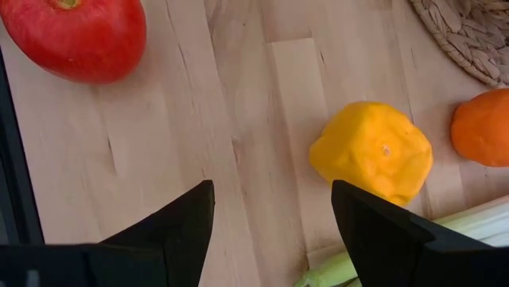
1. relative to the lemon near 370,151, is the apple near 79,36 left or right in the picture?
Left.
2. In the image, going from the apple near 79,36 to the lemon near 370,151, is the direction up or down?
Down.
